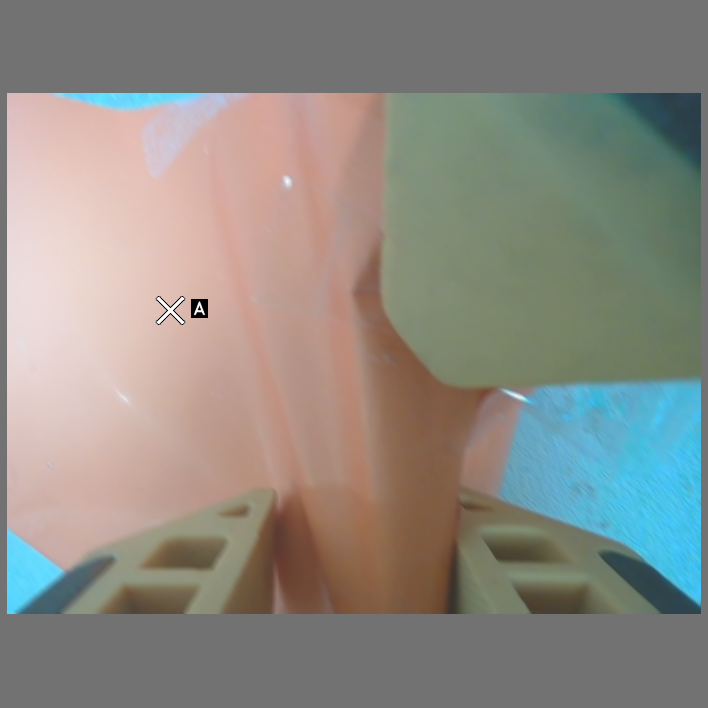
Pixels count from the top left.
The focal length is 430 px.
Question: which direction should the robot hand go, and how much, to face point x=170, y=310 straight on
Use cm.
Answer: 5.4 centimetres to the left, 3.0 centimetres up

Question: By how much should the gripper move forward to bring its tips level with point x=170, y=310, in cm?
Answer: 4.4 centimetres

